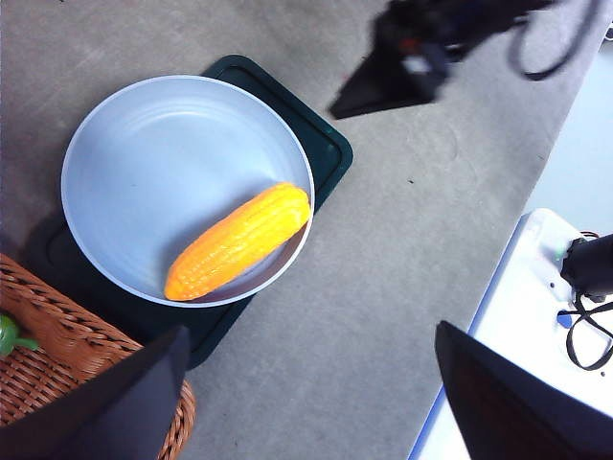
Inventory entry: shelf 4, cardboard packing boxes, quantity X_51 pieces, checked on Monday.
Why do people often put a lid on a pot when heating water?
A lid keeps the heat in, so the water boils faster.

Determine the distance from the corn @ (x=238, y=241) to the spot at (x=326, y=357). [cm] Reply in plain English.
Roughly 13.4 cm.

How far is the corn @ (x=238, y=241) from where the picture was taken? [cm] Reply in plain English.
The corn @ (x=238, y=241) sits about 34.7 cm away.

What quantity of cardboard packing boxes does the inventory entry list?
The entry lists X_51 pieces.

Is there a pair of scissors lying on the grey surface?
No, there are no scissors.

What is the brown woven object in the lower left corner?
A wicker basket

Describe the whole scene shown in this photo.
A pale blue-grey dish holding a yellow-orange ear of corn sits on a dark tray on a grey surface. A brown woven basket with something green inside is at the lower left, and a white surface with a black object and cable is at the right. Blurry dark gripper parts show near the edges.

